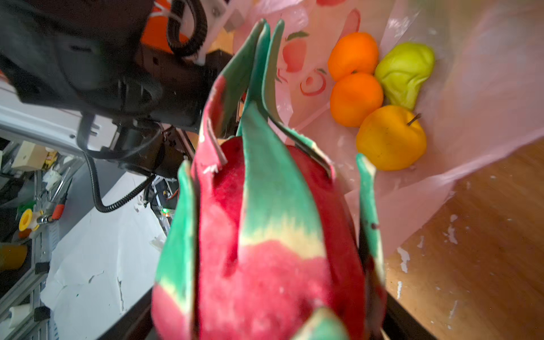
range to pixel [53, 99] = 4.6 in
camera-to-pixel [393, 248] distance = 9.8 in
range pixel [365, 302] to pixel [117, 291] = 20.6 in
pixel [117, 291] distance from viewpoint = 15.7 in
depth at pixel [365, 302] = 2.4 in
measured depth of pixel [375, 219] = 2.6 in
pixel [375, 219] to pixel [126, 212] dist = 21.4 in
